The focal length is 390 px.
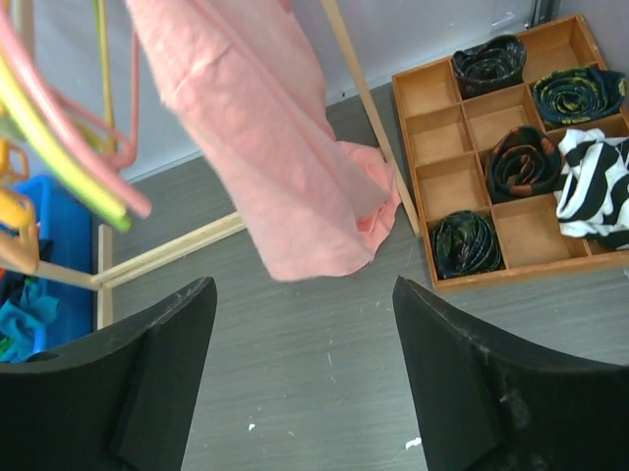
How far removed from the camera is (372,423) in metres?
0.499

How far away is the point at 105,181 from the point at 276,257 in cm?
14.1

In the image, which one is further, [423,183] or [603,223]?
[423,183]

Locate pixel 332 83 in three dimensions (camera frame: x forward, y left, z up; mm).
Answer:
(693, -42, 281)

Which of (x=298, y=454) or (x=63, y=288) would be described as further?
(x=63, y=288)

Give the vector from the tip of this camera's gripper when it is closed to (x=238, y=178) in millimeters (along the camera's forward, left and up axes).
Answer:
(72, 38, 53)

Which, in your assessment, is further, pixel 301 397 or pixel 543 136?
pixel 301 397

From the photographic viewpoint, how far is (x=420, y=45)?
0.640 m

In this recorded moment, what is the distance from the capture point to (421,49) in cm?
64.7

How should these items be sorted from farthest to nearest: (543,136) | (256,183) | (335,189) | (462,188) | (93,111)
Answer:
1. (93,111)
2. (462,188)
3. (543,136)
4. (335,189)
5. (256,183)

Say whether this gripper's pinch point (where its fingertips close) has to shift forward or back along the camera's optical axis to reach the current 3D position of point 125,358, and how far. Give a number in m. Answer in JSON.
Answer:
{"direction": "back", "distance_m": 0.071}

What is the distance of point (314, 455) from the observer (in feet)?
1.687

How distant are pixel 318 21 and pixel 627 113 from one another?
42.5cm

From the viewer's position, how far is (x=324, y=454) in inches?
20.06

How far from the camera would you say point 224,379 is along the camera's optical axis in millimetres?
602

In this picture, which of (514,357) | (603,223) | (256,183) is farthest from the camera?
(603,223)

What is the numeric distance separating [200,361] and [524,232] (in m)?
0.488

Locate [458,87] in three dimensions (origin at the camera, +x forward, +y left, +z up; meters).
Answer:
(0.555, -0.216, 0.220)

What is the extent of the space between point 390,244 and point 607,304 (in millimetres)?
269

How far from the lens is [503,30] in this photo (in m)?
0.633

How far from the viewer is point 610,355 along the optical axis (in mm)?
428

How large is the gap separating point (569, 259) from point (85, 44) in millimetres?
708

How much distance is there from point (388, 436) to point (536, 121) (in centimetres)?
45.3

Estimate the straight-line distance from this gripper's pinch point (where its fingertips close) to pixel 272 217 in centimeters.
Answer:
11.2

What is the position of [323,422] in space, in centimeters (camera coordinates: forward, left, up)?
(52.4, -2.0, -24.9)

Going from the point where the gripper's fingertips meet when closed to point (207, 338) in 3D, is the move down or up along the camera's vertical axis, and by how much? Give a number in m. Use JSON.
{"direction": "down", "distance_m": 0.018}

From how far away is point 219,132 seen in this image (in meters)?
0.193
